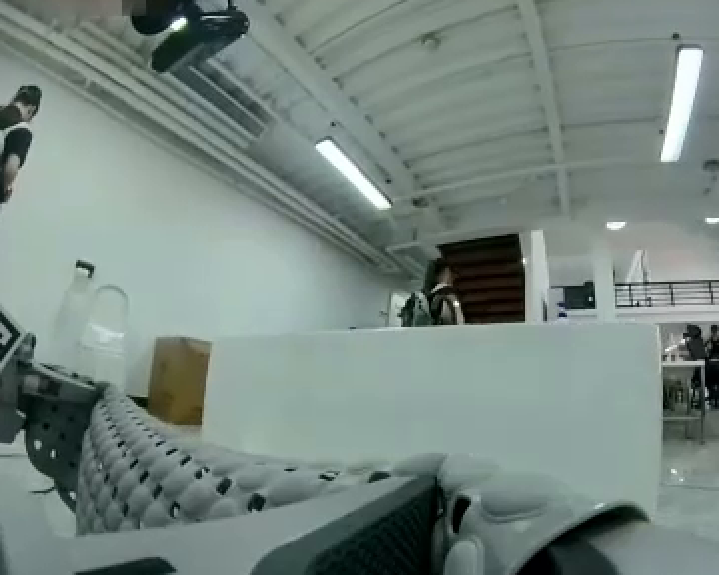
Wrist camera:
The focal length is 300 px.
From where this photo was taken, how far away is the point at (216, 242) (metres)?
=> 3.33 m.
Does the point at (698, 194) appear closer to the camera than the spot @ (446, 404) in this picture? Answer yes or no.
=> No.
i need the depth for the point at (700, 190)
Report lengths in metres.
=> 2.02 m.
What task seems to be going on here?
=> No clear task can be made out, as the robot doesn't appear to be handling any object.
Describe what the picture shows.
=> A large bright room with white walls and ceiling lights, seen past grey and white robot parts, with a big white block-like surface in the middle and a few people in the background.
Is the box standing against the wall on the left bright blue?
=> No, it's brown.
